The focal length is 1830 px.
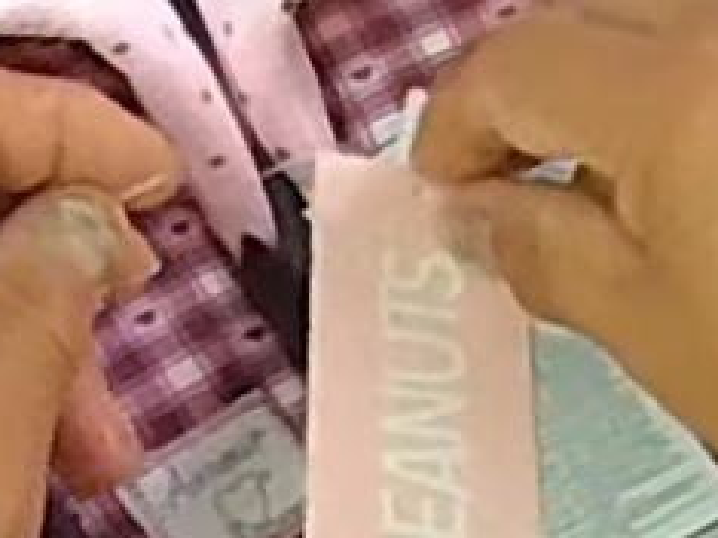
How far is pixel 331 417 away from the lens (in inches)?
13.55

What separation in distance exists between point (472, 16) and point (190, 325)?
3.66 inches

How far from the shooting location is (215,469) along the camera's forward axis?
13.69 inches

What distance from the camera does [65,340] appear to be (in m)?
0.277

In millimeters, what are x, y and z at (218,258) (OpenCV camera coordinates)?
(-28, -2, 370)

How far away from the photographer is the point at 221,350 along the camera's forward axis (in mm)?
360

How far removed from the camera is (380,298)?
14.14 inches

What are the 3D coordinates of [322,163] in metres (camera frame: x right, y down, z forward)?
(-0.008, -0.021, 0.370)

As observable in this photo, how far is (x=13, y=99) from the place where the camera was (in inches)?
11.11

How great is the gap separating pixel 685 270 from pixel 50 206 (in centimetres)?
10.1

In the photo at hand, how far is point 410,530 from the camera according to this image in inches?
13.26

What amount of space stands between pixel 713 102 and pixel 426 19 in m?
0.107

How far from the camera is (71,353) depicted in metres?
0.276

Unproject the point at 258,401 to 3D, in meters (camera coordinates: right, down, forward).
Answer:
(-0.020, 0.026, 0.355)

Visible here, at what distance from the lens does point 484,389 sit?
0.357 metres
